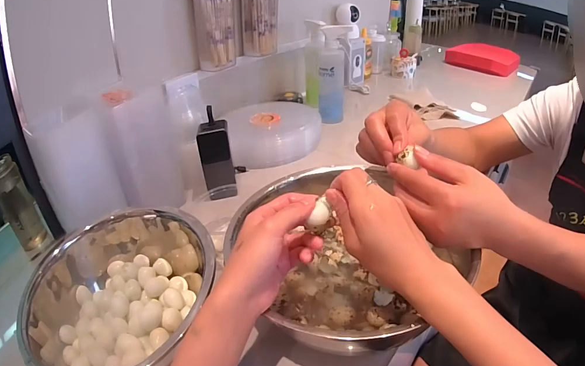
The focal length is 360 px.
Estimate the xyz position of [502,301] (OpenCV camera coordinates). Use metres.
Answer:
(0.461, 0.261, 0.664)

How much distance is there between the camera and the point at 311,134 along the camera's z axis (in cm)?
77.4

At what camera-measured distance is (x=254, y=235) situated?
0.939 feet

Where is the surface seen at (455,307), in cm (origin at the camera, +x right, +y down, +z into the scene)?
(12.3, 9.5, 24.3)

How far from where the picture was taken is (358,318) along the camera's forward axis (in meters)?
0.345

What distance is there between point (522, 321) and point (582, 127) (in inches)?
17.25

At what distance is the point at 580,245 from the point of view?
0.287 metres

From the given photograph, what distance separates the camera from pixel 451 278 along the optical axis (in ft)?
0.858

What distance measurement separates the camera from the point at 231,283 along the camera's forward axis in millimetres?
267

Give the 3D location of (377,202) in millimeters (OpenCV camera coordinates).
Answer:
(68, 15, 281)

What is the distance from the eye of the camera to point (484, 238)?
1.003 feet

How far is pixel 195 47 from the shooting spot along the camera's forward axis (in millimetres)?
720

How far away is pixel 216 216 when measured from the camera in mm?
585
